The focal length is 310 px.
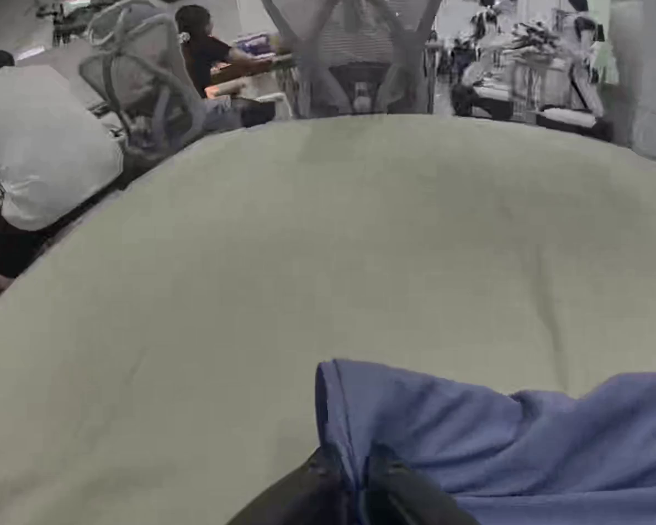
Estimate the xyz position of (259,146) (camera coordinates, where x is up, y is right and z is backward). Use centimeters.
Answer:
(28.9, -17.0, -74.5)

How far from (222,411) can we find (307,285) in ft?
0.428

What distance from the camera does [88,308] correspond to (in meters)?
0.308

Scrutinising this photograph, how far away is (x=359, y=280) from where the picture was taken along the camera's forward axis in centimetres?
27.1

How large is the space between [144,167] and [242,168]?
0.989 metres

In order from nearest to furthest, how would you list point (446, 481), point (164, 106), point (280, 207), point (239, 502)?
point (446, 481), point (239, 502), point (280, 207), point (164, 106)

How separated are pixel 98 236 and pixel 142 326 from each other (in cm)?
36.6

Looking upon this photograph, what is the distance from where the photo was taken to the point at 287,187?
475 mm

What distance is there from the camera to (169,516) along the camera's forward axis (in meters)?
0.123

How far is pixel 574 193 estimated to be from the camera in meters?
0.388

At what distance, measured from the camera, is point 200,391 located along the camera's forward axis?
0.642 ft

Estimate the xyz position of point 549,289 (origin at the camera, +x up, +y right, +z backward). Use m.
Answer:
(-0.017, 0.194, -0.231)

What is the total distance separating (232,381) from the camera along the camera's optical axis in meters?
0.201

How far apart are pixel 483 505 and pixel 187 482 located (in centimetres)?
16.0

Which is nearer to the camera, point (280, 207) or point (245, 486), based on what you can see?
point (245, 486)

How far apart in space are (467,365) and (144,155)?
4.954ft

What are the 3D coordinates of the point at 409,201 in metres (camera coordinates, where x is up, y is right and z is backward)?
(0.078, 0.100, -0.384)

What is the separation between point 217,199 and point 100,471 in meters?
0.417

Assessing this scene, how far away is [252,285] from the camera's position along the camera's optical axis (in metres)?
0.285

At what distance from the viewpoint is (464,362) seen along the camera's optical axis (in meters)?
0.187

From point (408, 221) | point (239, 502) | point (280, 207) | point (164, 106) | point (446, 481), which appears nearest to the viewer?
point (446, 481)

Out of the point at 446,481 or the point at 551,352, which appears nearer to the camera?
the point at 446,481

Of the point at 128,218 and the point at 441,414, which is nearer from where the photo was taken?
the point at 441,414
